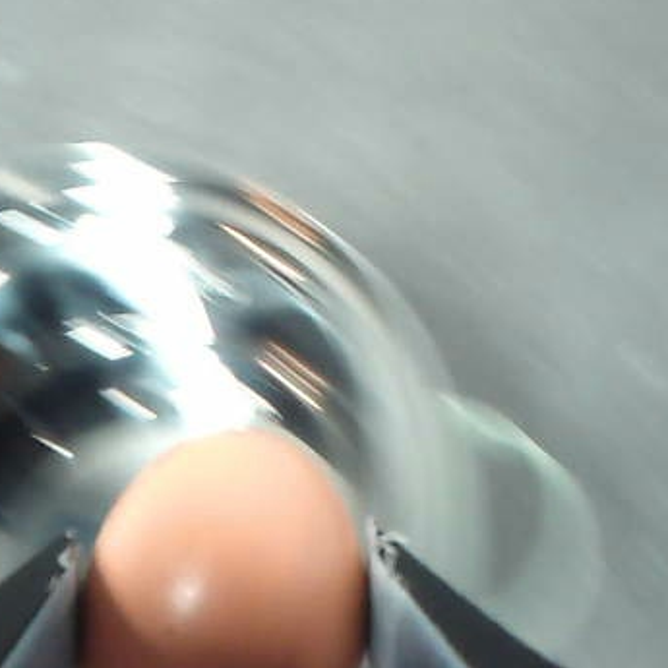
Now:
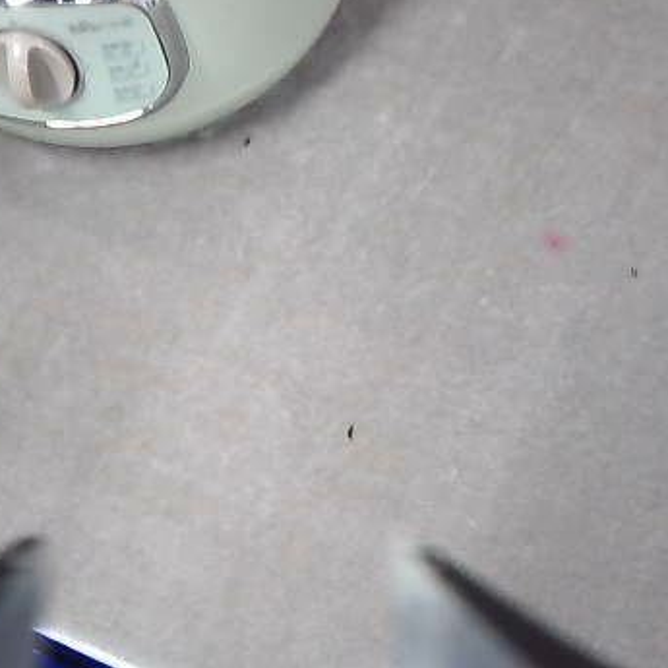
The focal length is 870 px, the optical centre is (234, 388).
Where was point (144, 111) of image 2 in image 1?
out of view
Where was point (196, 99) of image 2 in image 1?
out of view
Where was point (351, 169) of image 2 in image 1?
out of view
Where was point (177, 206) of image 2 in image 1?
out of view
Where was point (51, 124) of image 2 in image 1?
out of view
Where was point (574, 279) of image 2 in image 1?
out of view
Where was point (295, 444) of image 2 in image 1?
out of view
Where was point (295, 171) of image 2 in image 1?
out of view
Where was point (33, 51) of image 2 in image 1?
out of view
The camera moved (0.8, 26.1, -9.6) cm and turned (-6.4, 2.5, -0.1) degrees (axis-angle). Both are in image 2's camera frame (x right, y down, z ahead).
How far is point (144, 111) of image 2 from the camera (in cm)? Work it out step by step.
Same point in image 1: out of view, so can't triangulate
Depth by eye: about 38.9 cm
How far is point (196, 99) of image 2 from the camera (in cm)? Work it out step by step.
Same point in image 1: out of view, so can't triangulate
Depth by eye: about 40.0 cm
